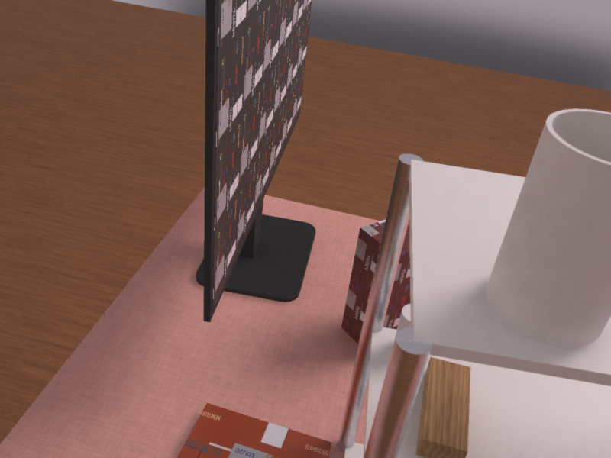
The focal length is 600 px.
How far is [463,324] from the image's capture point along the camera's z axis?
0.35 metres

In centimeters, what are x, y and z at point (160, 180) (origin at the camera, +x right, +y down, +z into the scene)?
(-69.5, -23.3, 289.1)

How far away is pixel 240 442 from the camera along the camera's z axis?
2.339 ft

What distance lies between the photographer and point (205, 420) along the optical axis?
0.73 m

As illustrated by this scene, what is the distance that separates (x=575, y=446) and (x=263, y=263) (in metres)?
0.58

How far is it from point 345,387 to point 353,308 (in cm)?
11.4

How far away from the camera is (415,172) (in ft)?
1.63

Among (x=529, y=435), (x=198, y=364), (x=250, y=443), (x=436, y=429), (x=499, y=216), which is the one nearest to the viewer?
(x=499, y=216)

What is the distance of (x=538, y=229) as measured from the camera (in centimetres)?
31.7

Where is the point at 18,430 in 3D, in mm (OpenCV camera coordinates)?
(-340, 238, 713)

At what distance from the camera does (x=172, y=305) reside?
2.993 feet

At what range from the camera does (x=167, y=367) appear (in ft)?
2.67

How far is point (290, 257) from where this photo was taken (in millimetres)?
1023

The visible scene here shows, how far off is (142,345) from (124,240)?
1724mm

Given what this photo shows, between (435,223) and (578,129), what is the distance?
12.5cm

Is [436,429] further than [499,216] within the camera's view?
Yes

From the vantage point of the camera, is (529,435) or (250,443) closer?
(529,435)

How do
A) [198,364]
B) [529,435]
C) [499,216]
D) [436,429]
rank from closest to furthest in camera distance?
[499,216] → [436,429] → [529,435] → [198,364]

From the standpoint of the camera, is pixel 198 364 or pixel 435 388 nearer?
pixel 435 388

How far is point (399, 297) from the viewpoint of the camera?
82.1 cm

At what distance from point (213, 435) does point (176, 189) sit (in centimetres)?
222.3

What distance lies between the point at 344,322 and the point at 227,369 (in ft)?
0.62

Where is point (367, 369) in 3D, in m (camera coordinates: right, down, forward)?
(0.067, 0.151, 0.649)
